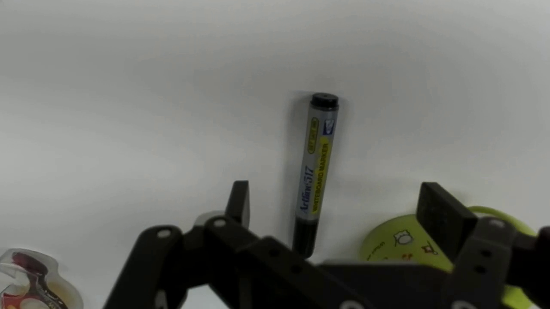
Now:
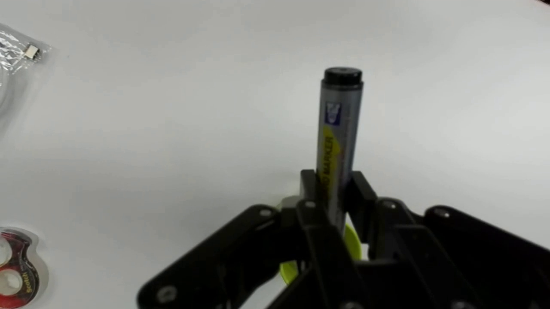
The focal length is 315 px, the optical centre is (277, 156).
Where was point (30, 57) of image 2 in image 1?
out of view
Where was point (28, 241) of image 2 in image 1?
[43, 271]
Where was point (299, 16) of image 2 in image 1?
out of view
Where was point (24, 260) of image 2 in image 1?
[44, 289]
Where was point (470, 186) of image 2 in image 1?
out of view
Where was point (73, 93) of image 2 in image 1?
[30, 68]
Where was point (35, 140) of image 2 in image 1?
[5, 144]
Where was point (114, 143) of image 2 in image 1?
[113, 144]
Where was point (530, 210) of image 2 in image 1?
out of view
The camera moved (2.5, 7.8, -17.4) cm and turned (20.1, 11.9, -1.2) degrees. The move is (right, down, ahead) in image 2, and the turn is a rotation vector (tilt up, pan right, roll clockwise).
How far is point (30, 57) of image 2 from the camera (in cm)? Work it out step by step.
Same point in image 1: out of view, so can't triangulate
Depth by eye ~ 33.9 cm
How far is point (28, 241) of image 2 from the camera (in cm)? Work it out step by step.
Same point in image 1: (43, 271)
Lens distortion: small
Corrected for the turn = (43, 271) rotated by (-20.1, -11.9, 1.2) degrees = (-175, 468)
Parallax in y = 468 - 241 = 227 px
Pixels from centre = 468 - 156 = 312 px
Depth = (focal length * move down - pixels from centre * move ahead) / parallax = (315 * 7.8 - 312 * (-17.4)) / 227 = (2457 - (-5428.8)) / 227 = 7885.8 / 227 = 34.7 cm
